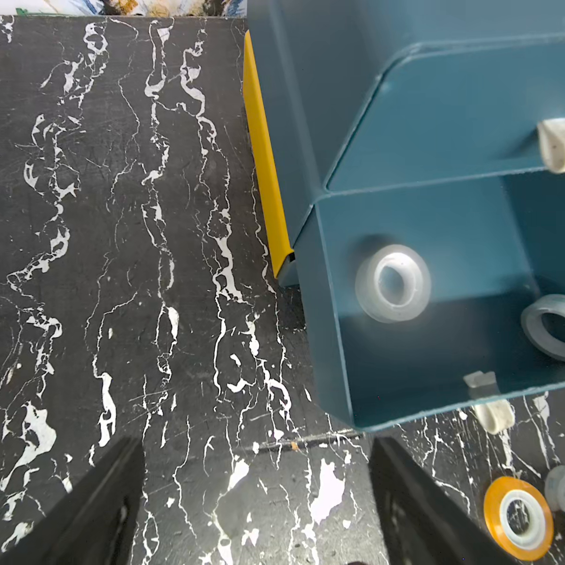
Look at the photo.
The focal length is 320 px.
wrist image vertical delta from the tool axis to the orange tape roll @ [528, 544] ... 8.2 inches down
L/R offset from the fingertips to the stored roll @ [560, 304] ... 7.6 inches to the right
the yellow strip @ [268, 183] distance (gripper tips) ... 8.1 inches
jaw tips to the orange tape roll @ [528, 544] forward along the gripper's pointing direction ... 2.9 inches
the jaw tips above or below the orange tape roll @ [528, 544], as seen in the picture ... above
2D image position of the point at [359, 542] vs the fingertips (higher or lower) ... lower
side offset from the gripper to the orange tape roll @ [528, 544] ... 8.6 inches to the right
